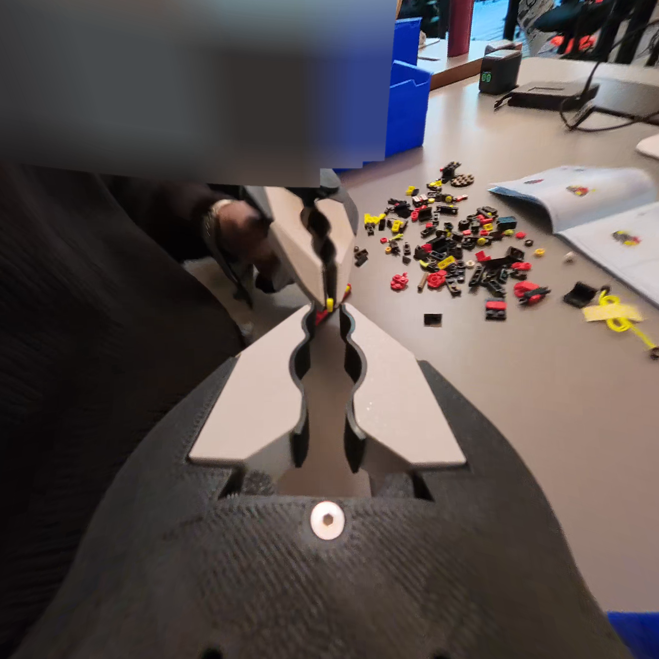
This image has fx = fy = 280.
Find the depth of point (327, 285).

About 0.170 m.

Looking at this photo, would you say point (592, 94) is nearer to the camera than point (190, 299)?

No.

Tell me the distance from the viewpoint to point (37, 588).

About 0.126 m.

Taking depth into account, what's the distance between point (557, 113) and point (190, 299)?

About 0.661 m.

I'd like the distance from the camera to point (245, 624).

About 0.039 m.

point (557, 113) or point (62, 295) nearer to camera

Point (62, 295).

